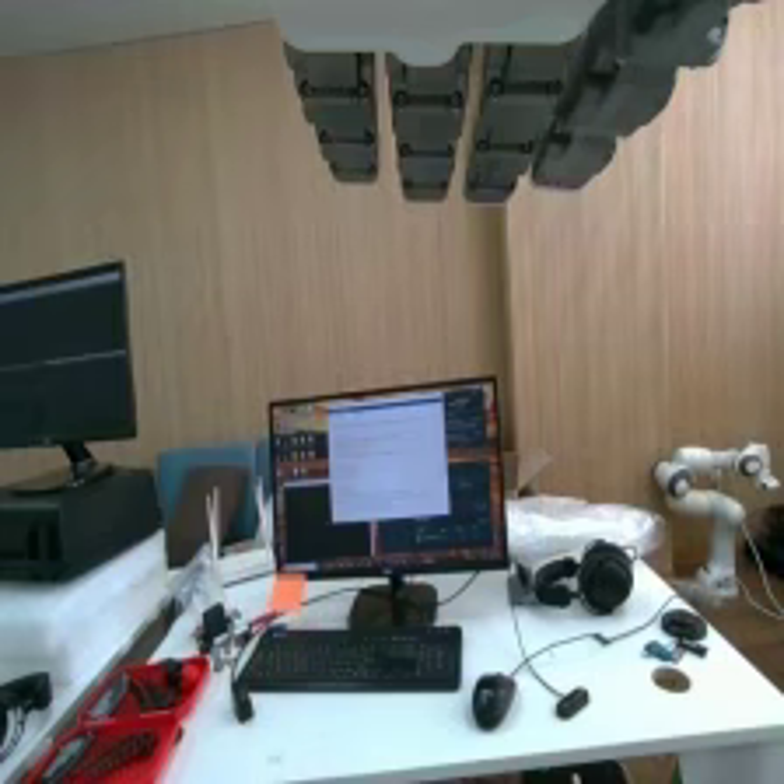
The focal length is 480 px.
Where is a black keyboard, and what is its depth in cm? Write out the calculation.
Pixel: (351, 659)
Opposite edges: (242, 661), (459, 658)
Span in pixels = √((459 − 242)² + (661 − 658)²) = 217 px
Actual span ≈ 44.7 cm
Distance = focal length × actual span ÷ span in pixels = 480 × 44.7 ÷ 217 = 98.9 cm
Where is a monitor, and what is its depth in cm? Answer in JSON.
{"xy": [390, 474], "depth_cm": 110.2}
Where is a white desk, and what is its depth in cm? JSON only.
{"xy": [351, 726], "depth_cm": 81.9}
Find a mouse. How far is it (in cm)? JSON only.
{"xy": [491, 701], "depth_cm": 78.9}
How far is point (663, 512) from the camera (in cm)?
260.2
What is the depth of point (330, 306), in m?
2.723
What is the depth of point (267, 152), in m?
2.660
